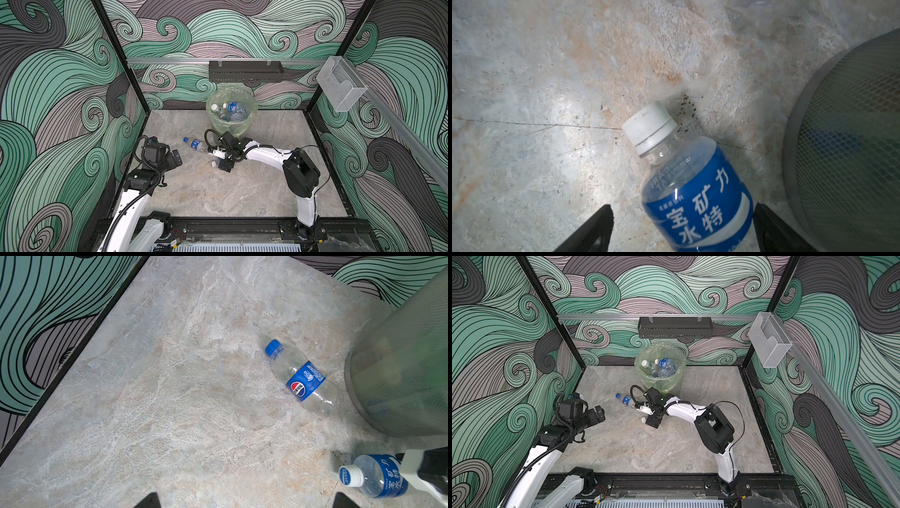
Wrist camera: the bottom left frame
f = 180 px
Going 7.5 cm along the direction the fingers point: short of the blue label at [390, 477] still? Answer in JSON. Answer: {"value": true}
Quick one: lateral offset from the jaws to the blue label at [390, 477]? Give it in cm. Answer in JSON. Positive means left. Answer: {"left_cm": -21.5}
